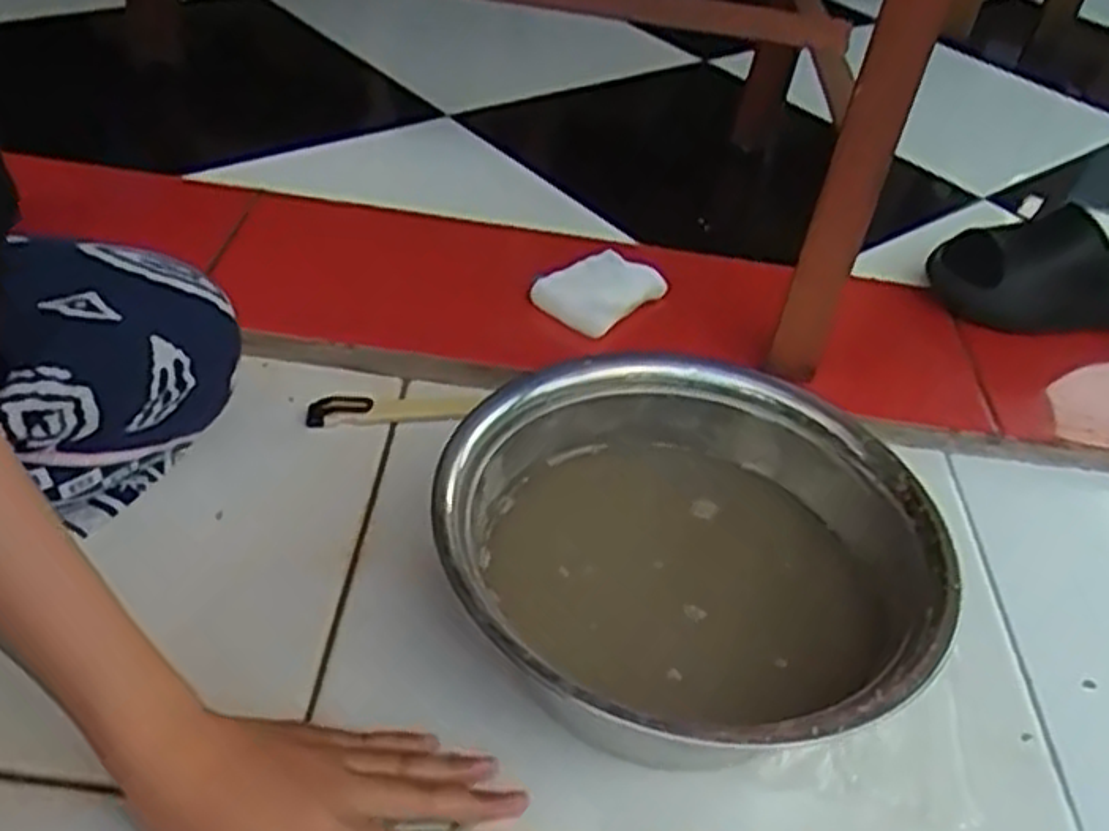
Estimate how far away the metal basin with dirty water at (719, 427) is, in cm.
54.9
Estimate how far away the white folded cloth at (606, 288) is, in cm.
79.5
